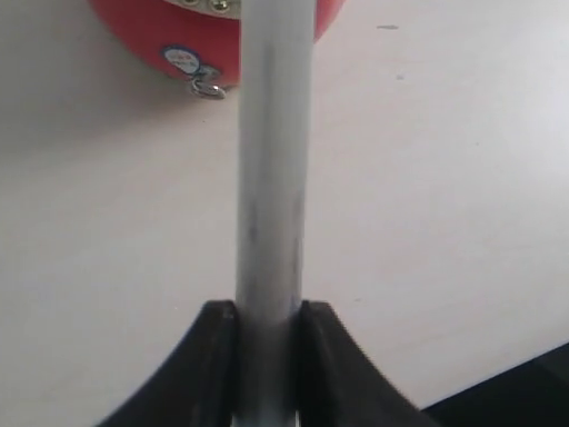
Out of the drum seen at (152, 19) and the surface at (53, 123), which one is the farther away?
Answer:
The surface at (53, 123).
